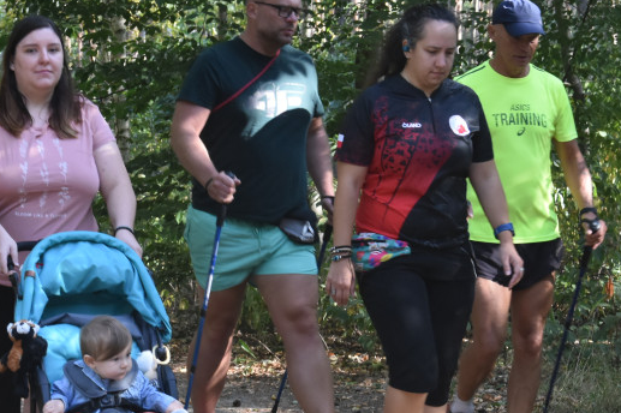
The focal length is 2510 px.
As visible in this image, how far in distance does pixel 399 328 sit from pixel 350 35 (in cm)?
888

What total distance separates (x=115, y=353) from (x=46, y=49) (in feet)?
5.26

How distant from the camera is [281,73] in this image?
12.5m

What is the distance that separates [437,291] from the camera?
10.8 metres

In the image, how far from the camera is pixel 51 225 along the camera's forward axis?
10070mm

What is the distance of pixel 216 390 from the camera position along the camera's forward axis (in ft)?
43.5

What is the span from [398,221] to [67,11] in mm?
9259

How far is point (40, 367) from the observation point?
29.5ft

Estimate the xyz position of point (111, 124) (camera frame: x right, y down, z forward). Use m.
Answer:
(-1.95, -0.80, 24.51)

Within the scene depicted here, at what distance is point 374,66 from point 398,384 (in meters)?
1.68

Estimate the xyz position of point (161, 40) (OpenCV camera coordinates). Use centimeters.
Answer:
(-119, -133, 2007)

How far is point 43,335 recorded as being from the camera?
9.35 metres

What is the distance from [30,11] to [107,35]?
637 mm

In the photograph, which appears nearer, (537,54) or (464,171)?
(464,171)

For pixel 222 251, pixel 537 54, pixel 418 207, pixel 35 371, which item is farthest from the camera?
pixel 537 54

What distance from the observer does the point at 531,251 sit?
1237cm

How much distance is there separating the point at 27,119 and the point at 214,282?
9.14ft

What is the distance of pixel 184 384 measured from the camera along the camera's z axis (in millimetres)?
18778

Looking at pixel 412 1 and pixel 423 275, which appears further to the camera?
pixel 412 1

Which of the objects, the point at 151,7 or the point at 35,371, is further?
the point at 151,7

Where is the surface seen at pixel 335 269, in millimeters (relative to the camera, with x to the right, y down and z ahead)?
(106, 265, 10546)

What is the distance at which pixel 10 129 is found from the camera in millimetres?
9931

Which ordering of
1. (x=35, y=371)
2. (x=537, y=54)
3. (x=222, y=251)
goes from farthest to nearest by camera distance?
(x=537, y=54) → (x=222, y=251) → (x=35, y=371)
